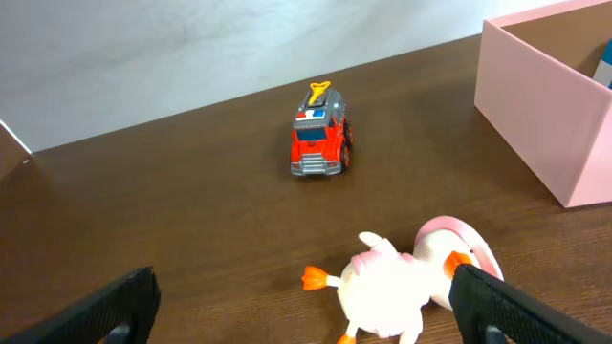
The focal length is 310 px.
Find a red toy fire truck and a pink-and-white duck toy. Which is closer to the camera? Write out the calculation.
Red toy fire truck: pixel (321, 144), depth ≈ 32.6 cm
Pink-and-white duck toy: pixel (387, 283), depth ≈ 19.1 cm
Compare the depths: 19.1 < 32.6
Closer to the camera: pink-and-white duck toy
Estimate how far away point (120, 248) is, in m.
0.345
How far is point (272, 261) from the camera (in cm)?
28.2
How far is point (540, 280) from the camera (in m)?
0.213
